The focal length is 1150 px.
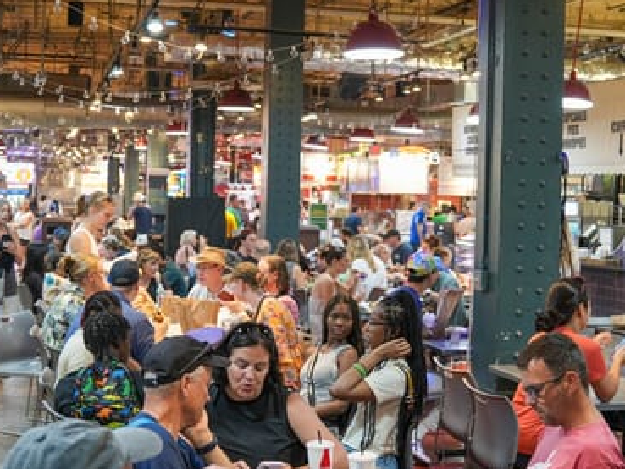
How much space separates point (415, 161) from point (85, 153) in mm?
28589

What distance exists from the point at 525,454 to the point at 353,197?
26594mm

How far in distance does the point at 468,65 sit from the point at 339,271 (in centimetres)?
686

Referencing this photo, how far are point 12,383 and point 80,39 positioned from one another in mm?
13803

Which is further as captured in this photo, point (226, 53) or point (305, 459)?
point (226, 53)

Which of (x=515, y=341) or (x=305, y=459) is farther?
(x=515, y=341)

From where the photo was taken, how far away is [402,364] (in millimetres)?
5948

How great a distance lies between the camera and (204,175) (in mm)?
21873

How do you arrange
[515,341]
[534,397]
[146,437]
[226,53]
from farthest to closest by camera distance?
[226,53]
[515,341]
[534,397]
[146,437]

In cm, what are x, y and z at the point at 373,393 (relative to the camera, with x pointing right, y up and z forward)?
(31, -80, 580)

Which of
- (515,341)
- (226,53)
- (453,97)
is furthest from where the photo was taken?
(453,97)

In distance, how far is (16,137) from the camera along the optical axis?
4789 cm

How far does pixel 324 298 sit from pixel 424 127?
773 inches

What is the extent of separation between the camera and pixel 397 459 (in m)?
6.17

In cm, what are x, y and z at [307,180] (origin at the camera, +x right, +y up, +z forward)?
(-16, 183, 3908)

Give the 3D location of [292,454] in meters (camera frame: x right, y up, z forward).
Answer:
(-0.08, -0.88, 4.61)

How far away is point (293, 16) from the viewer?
1454 cm

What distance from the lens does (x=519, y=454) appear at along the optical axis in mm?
6434

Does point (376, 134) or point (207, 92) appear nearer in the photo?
point (207, 92)

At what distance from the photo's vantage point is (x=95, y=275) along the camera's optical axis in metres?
7.86

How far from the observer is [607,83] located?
1574cm

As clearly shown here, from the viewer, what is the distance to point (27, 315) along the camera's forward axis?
29.7 feet

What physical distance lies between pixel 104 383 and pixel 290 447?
33.8 inches
